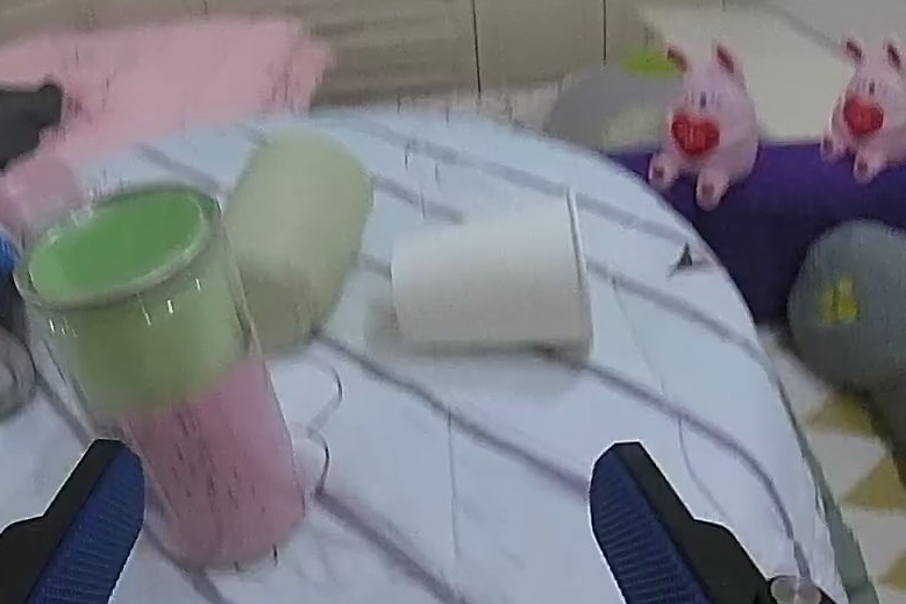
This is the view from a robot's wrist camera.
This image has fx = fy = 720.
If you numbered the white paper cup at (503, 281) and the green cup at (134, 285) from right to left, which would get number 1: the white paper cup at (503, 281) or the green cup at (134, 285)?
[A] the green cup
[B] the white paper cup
B
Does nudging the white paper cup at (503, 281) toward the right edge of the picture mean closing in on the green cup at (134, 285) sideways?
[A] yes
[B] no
B
